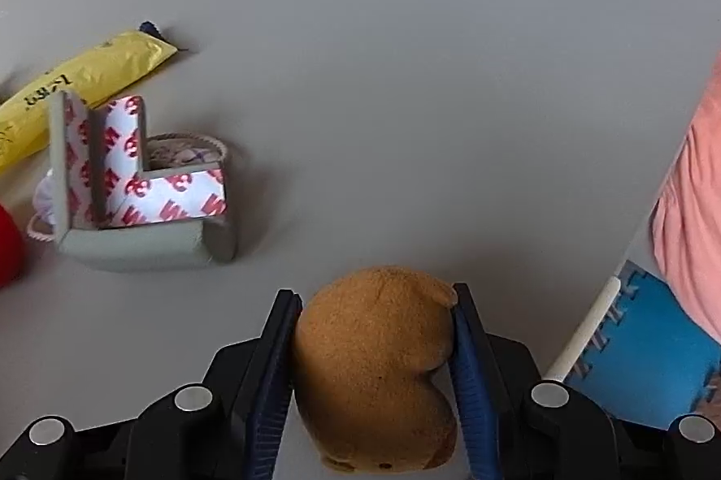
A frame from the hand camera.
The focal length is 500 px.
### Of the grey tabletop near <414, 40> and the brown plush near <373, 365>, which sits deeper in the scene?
The grey tabletop.

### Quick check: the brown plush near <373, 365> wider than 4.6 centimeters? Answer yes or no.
No.

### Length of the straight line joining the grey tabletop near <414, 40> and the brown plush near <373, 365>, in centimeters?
Around 17.4 centimeters.

